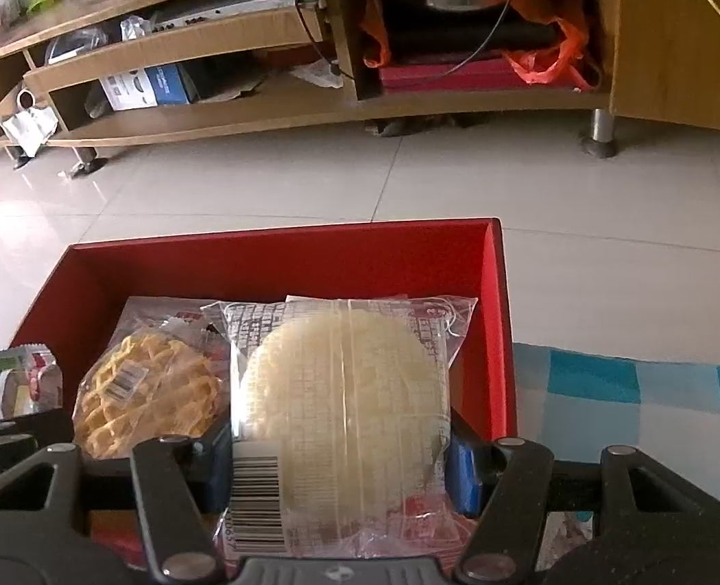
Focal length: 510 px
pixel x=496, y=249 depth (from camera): 245 millimetres
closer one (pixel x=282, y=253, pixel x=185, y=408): pixel x=185, y=408
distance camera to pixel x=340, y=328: 125 millimetres
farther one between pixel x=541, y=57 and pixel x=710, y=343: pixel x=541, y=57
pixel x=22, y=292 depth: 853 millimetres
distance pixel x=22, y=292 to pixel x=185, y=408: 845 millimetres
